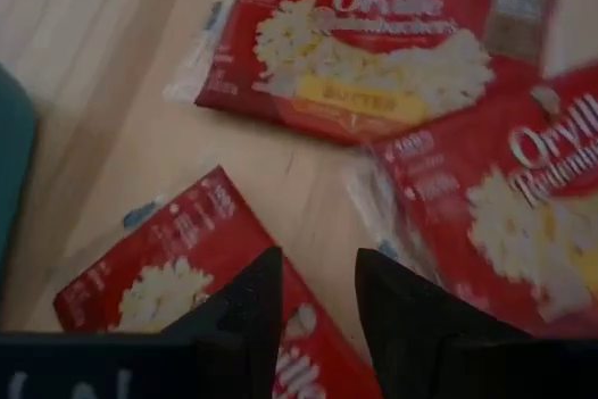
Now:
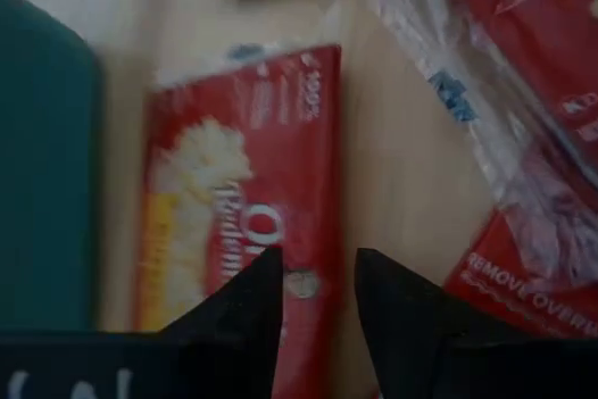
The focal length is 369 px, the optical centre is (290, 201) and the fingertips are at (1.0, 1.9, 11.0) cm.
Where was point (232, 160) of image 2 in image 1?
[189, 281]
